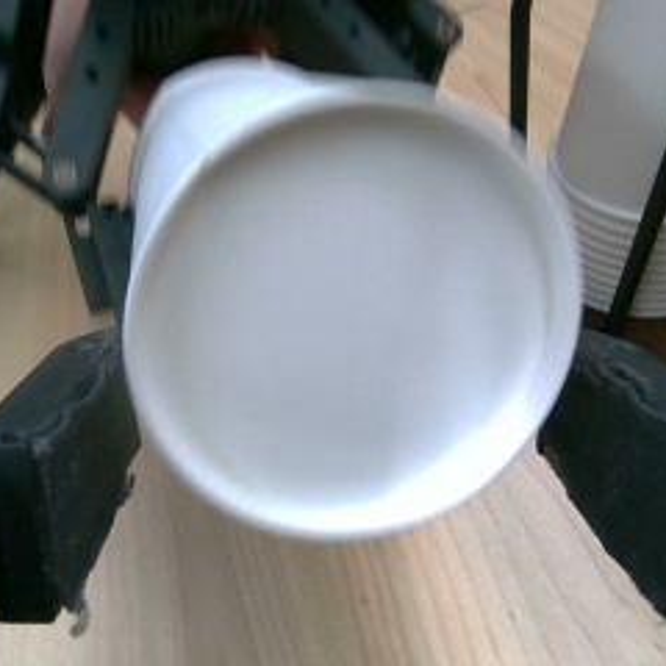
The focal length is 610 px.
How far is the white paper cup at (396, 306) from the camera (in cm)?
8.7
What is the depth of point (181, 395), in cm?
8.9
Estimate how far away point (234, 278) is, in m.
0.086
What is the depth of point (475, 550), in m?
0.204
